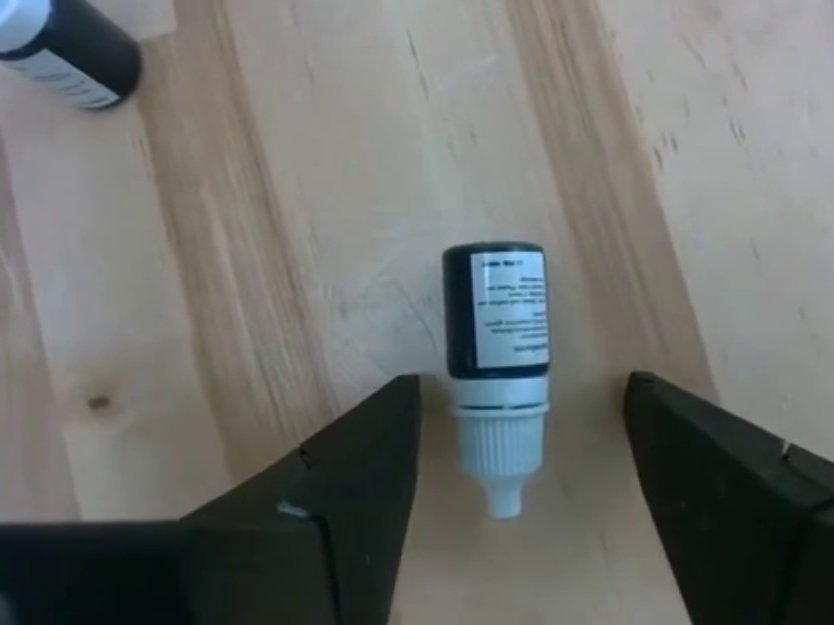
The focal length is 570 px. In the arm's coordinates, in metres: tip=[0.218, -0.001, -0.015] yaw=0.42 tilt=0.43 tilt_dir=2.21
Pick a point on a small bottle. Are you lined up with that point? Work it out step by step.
Small bottle: at (51, 37)
Spot straight below the gripper: (536, 406)
Gap right in the picture: about -0.085 m
Gap up in the picture: about 0.067 m
Picture right, in the arm's axes = (cos(yaw), sin(yaw)) = (cos(0.42), sin(0.42)) = (0.913, 0.408)
Picture up, in the arm's axes = (-sin(yaw), cos(yaw)) = (-0.408, 0.913)
Move = gap right * picture right + gap up * picture up = -0.085 * (0.913, 0.408) + 0.067 * (-0.408, 0.913) = (-0.105, 0.026) m
Goal = tip + move = (0.218, -0.001) + (-0.105, 0.026) = (0.113, 0.025) m
Length of the move = sqrt((-0.105)^2 + 0.026^2) = 0.108 m
Lined up (within 0.02 m)? 0.108 >= 0.02, so no
